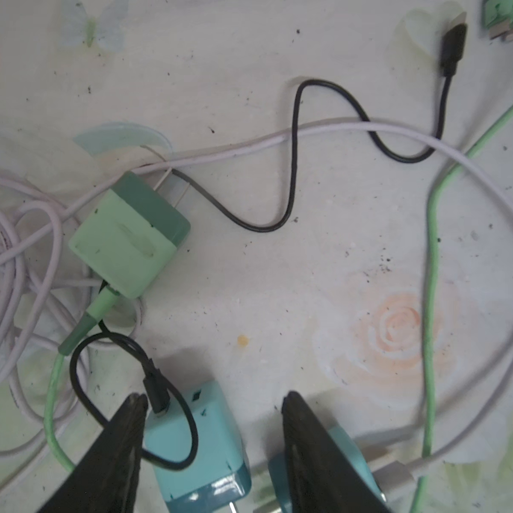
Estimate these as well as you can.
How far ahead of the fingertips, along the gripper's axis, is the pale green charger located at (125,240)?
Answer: 6.1 centimeters
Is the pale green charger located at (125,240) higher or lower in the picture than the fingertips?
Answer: higher
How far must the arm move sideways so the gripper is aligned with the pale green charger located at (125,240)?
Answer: 4.0 centimeters to the left
